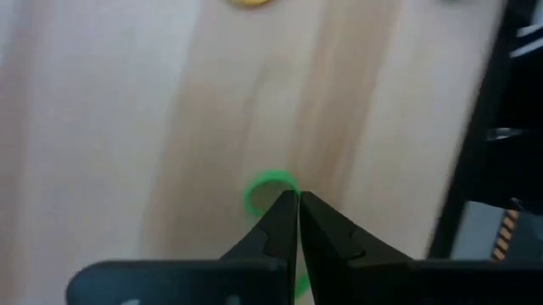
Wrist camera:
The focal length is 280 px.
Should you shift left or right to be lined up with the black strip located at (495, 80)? right
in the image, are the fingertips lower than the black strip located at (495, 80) yes
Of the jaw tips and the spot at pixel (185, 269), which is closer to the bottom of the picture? the spot at pixel (185, 269)
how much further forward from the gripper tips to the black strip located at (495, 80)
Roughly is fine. 2 inches
